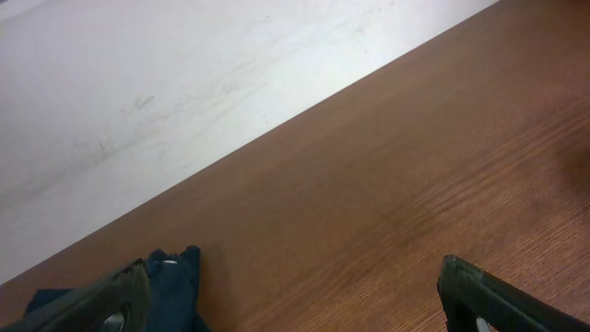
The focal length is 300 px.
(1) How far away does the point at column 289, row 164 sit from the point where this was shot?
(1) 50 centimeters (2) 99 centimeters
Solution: (1)
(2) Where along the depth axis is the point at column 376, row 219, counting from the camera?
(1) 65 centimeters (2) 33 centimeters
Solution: (2)
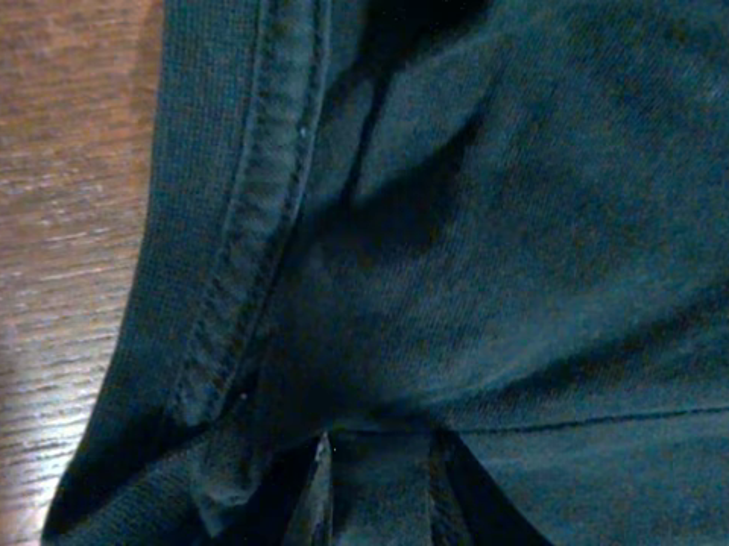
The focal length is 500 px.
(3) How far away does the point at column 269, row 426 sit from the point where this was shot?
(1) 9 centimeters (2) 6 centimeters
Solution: (1)
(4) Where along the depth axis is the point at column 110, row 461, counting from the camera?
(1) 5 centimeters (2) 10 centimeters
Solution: (2)
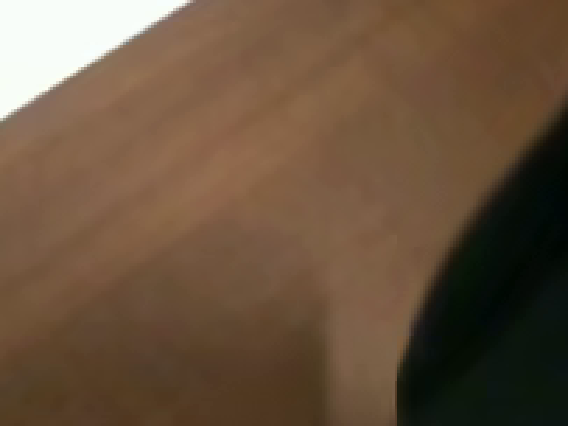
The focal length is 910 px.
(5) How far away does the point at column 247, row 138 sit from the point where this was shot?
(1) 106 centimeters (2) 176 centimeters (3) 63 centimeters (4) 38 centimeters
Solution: (3)
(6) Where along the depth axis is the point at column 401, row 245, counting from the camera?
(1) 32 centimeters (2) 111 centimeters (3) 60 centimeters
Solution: (3)
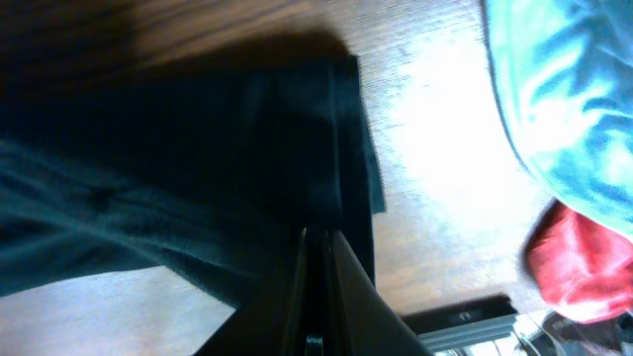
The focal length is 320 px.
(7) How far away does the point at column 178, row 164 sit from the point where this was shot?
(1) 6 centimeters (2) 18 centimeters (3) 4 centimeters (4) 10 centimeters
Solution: (2)
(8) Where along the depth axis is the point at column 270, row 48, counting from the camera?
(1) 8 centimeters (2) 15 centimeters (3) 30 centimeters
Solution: (2)
